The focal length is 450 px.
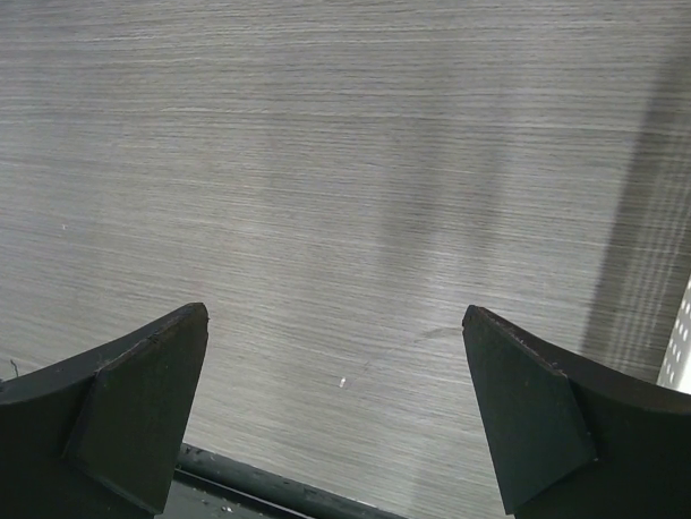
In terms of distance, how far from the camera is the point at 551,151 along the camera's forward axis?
0.257 meters

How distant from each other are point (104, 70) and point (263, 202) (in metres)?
0.173

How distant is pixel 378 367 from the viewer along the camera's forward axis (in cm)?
31.3

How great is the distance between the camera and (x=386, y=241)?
29.7 centimetres

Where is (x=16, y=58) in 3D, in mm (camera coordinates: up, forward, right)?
(173, 376, -283)

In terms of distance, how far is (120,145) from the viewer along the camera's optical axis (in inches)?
13.98

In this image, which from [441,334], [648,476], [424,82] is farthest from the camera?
[441,334]

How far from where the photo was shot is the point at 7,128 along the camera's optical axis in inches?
15.45

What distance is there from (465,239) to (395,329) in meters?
0.077

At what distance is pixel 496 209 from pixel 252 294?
185mm

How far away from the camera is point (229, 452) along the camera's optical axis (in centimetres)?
37.0

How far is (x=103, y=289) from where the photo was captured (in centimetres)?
38.6

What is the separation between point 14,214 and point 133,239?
0.464 ft

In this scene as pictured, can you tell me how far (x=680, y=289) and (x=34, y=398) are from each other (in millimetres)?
296

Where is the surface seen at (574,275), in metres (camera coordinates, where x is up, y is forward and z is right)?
(-0.010, 0.263, 0.136)

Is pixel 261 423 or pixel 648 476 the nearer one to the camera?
pixel 648 476

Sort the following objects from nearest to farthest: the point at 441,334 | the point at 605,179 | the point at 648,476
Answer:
the point at 648,476 → the point at 605,179 → the point at 441,334

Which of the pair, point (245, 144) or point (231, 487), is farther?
point (231, 487)

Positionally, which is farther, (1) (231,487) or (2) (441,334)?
(1) (231,487)

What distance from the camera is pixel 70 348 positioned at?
16.21 inches

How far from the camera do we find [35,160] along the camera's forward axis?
0.388 metres

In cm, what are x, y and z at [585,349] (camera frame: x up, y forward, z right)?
(-5.5, 26.8, 14.5)

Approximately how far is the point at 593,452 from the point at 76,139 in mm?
420
